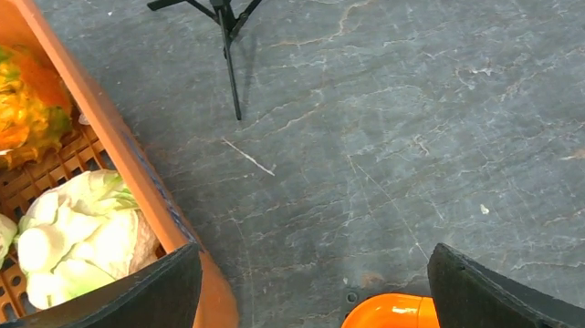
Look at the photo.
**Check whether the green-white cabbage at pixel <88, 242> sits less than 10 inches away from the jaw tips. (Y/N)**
Y

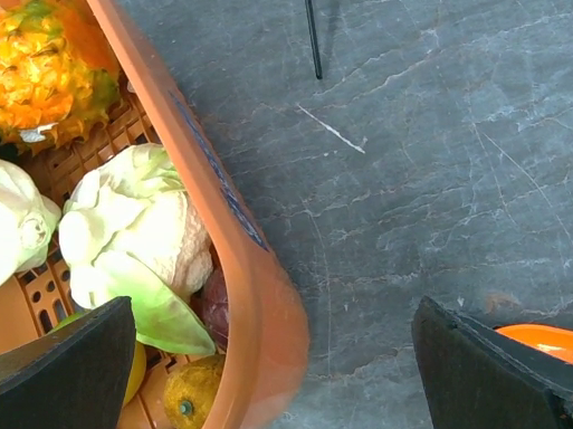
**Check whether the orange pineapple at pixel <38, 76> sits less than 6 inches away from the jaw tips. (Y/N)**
N

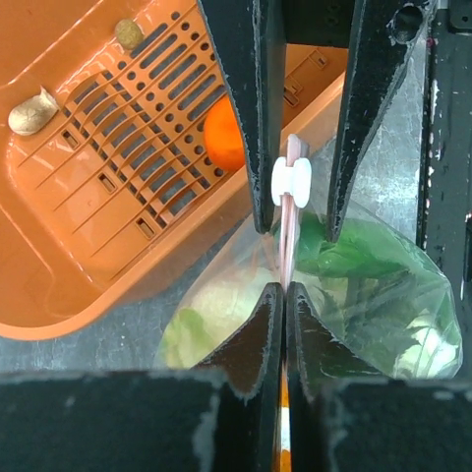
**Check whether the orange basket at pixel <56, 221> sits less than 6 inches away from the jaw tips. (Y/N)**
N

